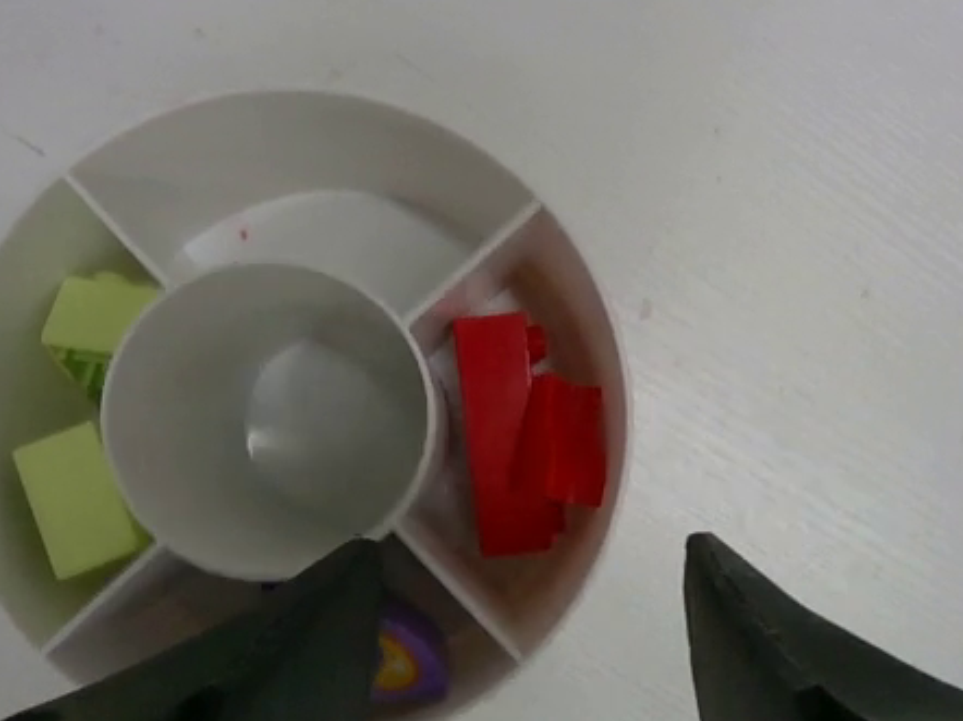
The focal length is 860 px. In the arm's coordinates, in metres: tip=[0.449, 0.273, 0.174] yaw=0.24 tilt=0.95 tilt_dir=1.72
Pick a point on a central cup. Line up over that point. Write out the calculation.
Central cup: pixel (275, 428)
Going straight down, the gripper lands at: (512, 539)
Error right in the image ≈ -0.067 m
Error up in the image ≈ 0.033 m
Image right, in the arm's axes = (cos(yaw), sin(yaw)) = (cos(0.24), sin(0.24)) = (0.971, 0.238)
Image up, in the arm's axes = (-sin(yaw), cos(yaw)) = (-0.238, 0.971)
Move = error right × image right + error up × image up = -0.067 × (0.971, 0.238) + 0.033 × (-0.238, 0.971) = (-0.073, 0.016) m
Goal = tip + move = (0.449, 0.273) + (-0.073, 0.016) = (0.376, 0.289) m
Length of the move = √((-0.073)² + 0.016²) = 0.075 m
Lined up to begin with (within 0.02 m)? 0.075 ≥ 0.02, so no
